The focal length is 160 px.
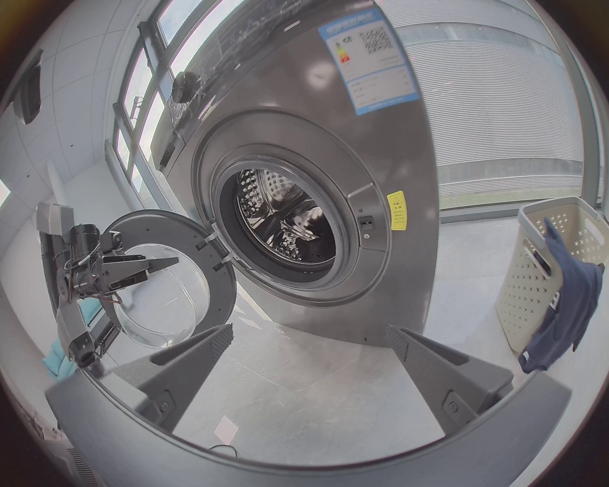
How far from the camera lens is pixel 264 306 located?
2.017 ft

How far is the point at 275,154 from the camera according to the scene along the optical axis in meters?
0.22

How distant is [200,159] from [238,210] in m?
0.17

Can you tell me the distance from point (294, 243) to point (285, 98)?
0.57 m

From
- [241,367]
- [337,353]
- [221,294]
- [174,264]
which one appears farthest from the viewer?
[241,367]

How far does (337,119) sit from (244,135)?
0.14 metres

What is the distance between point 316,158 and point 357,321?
1.286ft

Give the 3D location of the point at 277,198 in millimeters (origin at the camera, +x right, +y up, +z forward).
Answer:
(-109, 183, 650)

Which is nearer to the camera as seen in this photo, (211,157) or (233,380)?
(211,157)

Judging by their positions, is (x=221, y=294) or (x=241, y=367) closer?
(x=221, y=294)

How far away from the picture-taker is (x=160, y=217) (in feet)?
1.06

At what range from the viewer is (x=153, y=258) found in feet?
1.03

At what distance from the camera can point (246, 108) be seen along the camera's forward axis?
178mm

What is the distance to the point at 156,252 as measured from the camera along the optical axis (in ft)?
1.07

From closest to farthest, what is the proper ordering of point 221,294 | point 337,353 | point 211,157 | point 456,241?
point 211,157, point 221,294, point 337,353, point 456,241

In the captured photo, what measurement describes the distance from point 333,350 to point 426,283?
0.43 meters

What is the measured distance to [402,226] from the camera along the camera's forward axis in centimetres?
19.6

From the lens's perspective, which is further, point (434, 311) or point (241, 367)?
point (241, 367)

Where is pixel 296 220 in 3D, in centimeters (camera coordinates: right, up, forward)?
(-3.3, 9.5, 69.2)

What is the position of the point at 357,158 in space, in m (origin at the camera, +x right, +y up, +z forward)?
(0.061, 0.099, 0.173)

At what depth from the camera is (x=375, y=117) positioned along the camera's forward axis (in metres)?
0.14

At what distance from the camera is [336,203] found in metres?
0.23

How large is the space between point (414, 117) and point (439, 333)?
59.5cm
